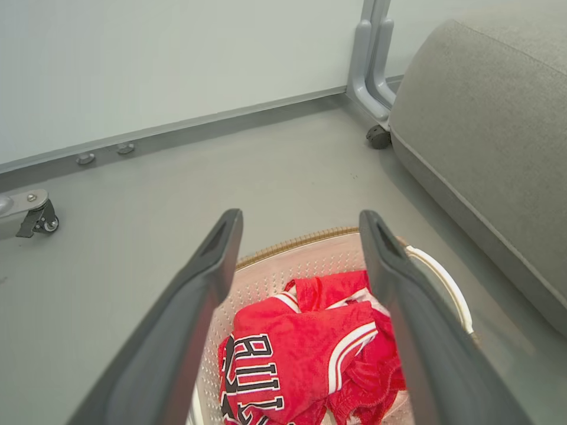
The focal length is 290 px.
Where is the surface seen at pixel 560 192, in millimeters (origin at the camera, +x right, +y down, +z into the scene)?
(325, -23, 316)

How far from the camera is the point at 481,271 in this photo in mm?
490

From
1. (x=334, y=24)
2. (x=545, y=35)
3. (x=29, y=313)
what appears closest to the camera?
(x=545, y=35)

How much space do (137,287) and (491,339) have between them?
55.7cm

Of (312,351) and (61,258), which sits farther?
(61,258)

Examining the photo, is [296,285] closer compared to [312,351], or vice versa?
[312,351]

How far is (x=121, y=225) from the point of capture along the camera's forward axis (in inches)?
21.66

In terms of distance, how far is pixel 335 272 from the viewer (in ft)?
1.39

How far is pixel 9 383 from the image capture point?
1.288ft

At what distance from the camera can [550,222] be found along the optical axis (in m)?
0.33

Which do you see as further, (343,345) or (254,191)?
(254,191)

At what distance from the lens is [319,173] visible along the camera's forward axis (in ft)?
2.09

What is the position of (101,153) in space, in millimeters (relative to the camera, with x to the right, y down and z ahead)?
(-422, -137, 671)

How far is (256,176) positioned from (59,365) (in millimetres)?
450

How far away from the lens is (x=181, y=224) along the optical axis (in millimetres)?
553

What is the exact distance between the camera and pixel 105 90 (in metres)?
0.52

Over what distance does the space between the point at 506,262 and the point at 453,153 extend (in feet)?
0.60

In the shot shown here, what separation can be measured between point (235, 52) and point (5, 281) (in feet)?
1.90

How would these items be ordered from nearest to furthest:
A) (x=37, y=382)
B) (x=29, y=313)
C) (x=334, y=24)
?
1. (x=37, y=382)
2. (x=29, y=313)
3. (x=334, y=24)

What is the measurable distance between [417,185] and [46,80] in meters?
0.72

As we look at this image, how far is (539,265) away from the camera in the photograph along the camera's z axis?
1.192 feet

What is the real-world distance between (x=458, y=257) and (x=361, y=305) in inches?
10.11

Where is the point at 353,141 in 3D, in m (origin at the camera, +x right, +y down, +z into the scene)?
(0.175, -0.178, 0.708)
